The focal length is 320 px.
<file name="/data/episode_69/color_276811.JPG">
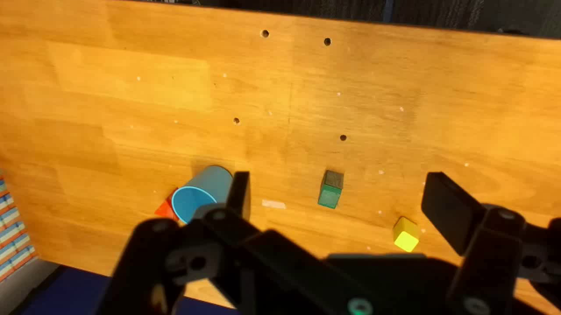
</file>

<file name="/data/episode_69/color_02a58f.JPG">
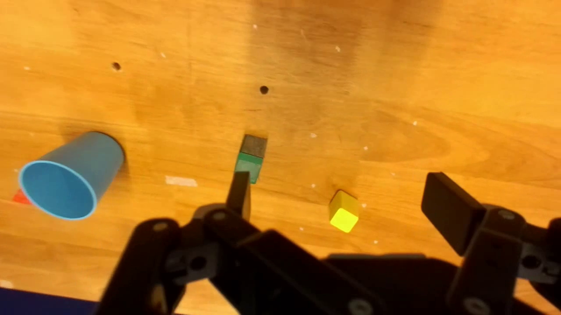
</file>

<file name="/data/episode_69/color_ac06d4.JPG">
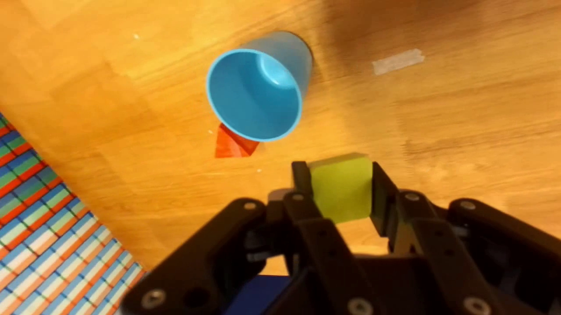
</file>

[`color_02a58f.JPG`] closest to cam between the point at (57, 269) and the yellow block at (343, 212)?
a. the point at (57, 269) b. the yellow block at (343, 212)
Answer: b.
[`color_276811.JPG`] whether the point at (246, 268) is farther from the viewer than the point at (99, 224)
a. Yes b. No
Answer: b.
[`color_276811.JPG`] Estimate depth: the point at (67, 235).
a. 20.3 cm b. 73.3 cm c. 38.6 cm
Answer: b.
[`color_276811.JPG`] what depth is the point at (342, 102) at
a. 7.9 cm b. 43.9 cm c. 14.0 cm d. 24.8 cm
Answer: b.
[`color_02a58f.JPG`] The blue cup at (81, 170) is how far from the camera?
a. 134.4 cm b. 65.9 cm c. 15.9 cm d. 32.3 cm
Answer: d.
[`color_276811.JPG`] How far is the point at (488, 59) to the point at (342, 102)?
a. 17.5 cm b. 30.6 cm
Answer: a.
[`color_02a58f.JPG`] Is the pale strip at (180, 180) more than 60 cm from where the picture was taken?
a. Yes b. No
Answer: b.
